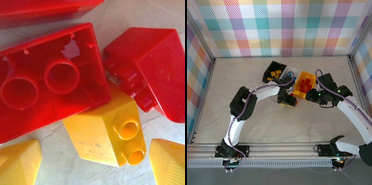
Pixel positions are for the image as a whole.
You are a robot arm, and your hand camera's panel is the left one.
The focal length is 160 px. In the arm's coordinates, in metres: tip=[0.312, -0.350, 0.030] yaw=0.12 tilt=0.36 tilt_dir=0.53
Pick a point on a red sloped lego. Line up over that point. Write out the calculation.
Red sloped lego: pixel (158, 72)
Going straight down, the gripper lands at: (94, 147)
Gap right in the image: about 0.018 m
Gap up in the image: about 0.047 m
Image right, in the arm's axes = (cos(yaw), sin(yaw)) = (cos(0.12), sin(0.12)) = (0.993, 0.120)
Image up, in the arm's axes = (-sin(yaw), cos(yaw)) = (-0.120, 0.993)
Move = gap right * image right + gap up * image up = 0.018 * (0.993, 0.120) + 0.047 * (-0.120, 0.993) = (0.012, 0.049) m
Target = tip + move = (0.312, -0.350) + (0.012, 0.049) = (0.324, -0.301) m
Distance to move = sqrt(0.012^2 + 0.049^2) = 0.050 m
Already lined up (within 0.02 m)? 0.050 >= 0.02, so no
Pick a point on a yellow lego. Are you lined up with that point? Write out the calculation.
Yellow lego: pixel (106, 132)
Going straight down, the gripper lands at: (94, 147)
Gap right in the image: about -0.002 m
Gap up in the image: about 0.022 m
Image right, in the arm's axes = (cos(yaw), sin(yaw)) = (cos(0.12), sin(0.12)) = (0.993, 0.120)
Image up, in the arm's axes = (-sin(yaw), cos(yaw)) = (-0.120, 0.993)
Move = gap right * image right + gap up * image up = -0.002 * (0.993, 0.120) + 0.022 * (-0.120, 0.993) = (-0.005, 0.022) m
Target = tip + move = (0.312, -0.350) + (-0.005, 0.022) = (0.307, -0.328) m
Distance to move = sqrt((-0.005)^2 + 0.022^2) = 0.023 m
Lined up (within 0.02 m)? 0.023 >= 0.02, so no
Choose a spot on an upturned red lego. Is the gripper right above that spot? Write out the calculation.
Upturned red lego: pixel (37, 85)
Going straight down, the gripper lands at: (94, 147)
Gap right in the image: about -0.026 m
Gap up in the image: about 0.044 m
Image right, in the arm's axes = (cos(yaw), sin(yaw)) = (cos(0.12), sin(0.12)) = (0.993, 0.120)
Image up, in the arm's axes = (-sin(yaw), cos(yaw)) = (-0.120, 0.993)
Move = gap right * image right + gap up * image up = -0.026 * (0.993, 0.120) + 0.044 * (-0.120, 0.993) = (-0.031, 0.041) m
Target = tip + move = (0.312, -0.350) + (-0.031, 0.041) = (0.281, -0.309) m
Distance to move = sqrt((-0.031)^2 + 0.041^2) = 0.051 m
Lined up (within 0.02 m)? 0.051 >= 0.02, so no
